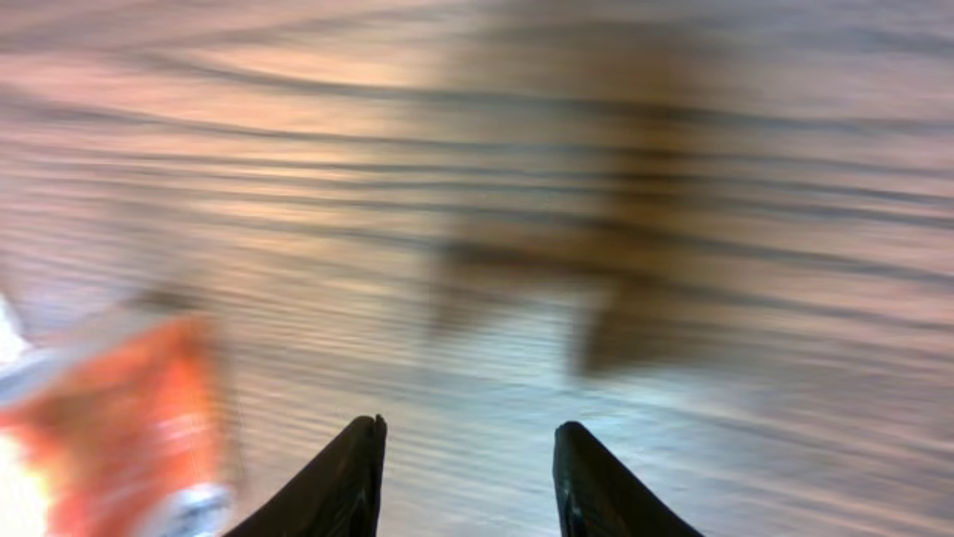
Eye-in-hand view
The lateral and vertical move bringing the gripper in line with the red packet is 8 cm left and 1 cm down.
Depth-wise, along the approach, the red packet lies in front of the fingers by 1 cm.
